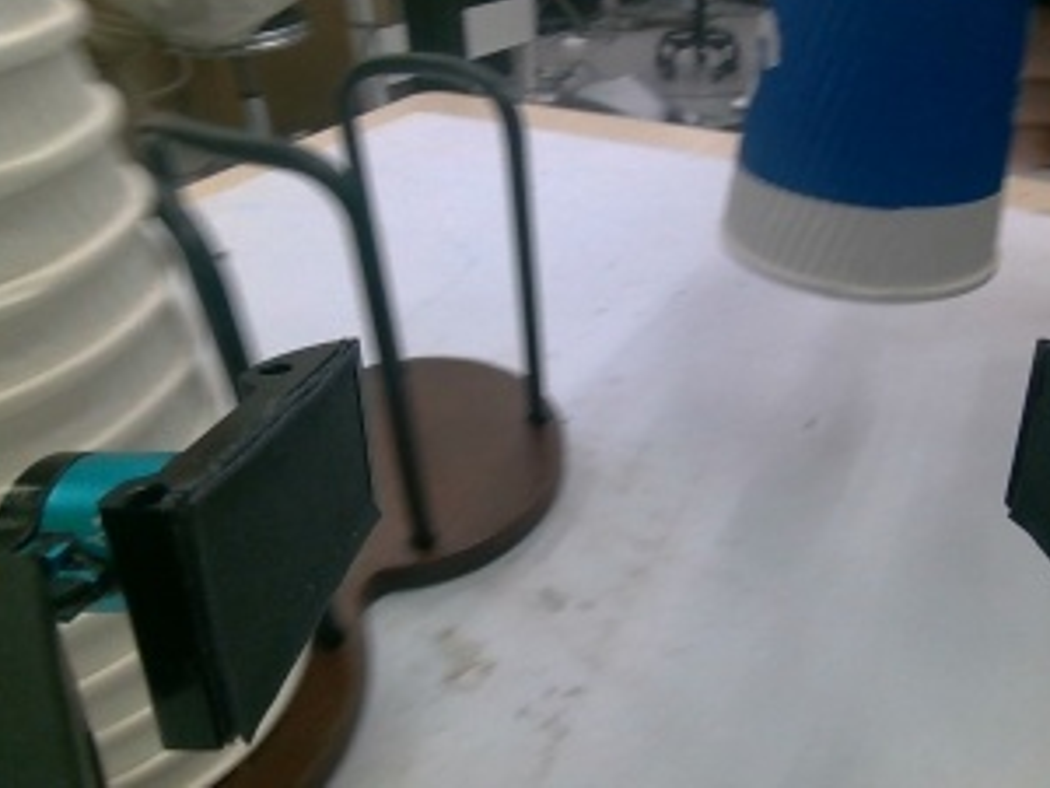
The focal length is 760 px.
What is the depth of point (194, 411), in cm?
14.3
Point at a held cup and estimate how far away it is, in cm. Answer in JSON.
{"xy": [883, 113], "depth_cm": 17.3}
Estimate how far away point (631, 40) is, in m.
3.514
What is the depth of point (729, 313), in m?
0.360
